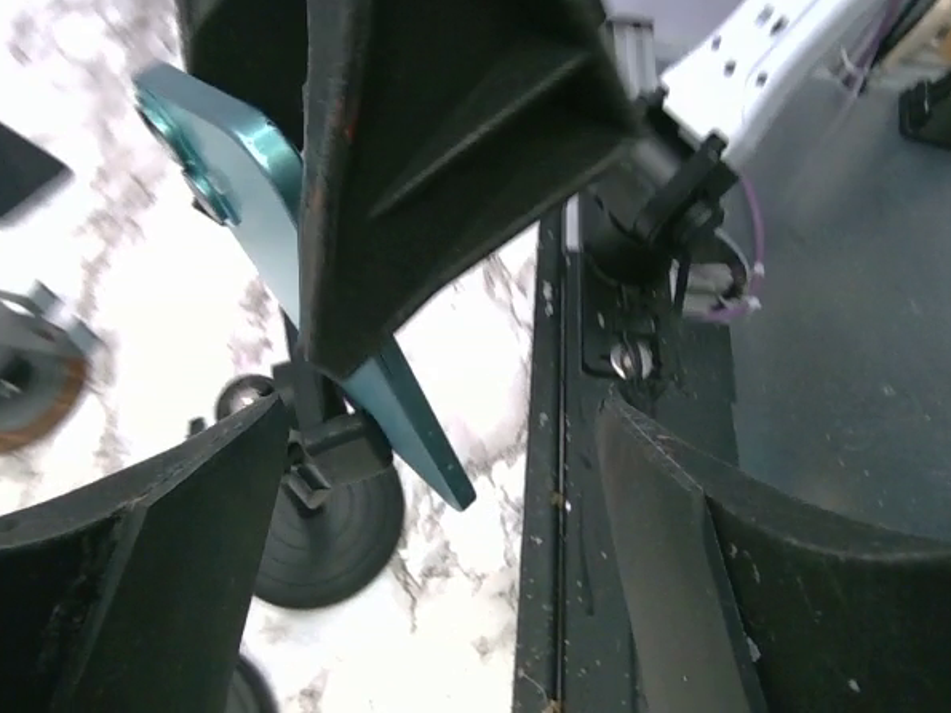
| the clamp stand at (21,370) sideways distance from gripper | 28.3 cm to the left |
| the clamp stand at (21,370) distance to camera | 40.1 cm |
